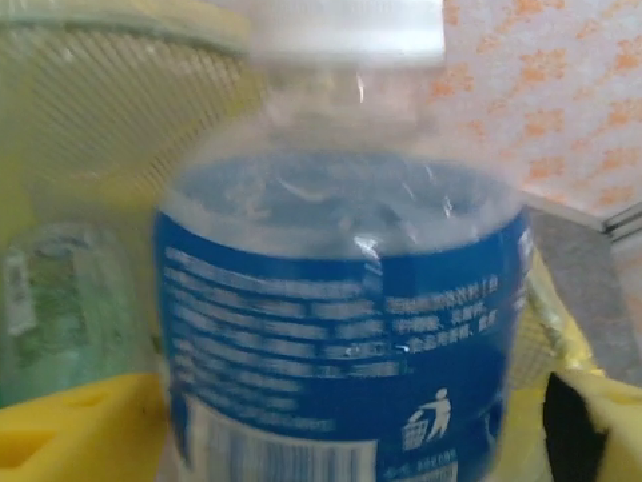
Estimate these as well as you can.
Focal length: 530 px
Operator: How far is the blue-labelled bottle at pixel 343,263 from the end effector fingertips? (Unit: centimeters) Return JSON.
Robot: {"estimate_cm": 5}
